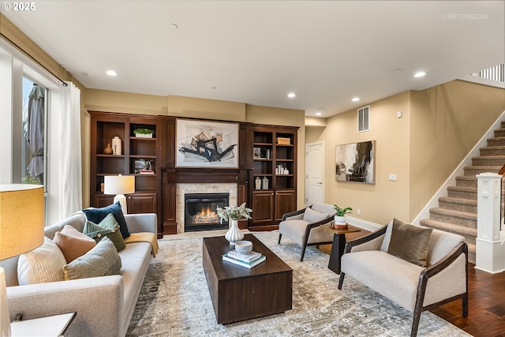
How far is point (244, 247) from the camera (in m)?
2.373
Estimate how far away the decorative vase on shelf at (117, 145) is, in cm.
459.8
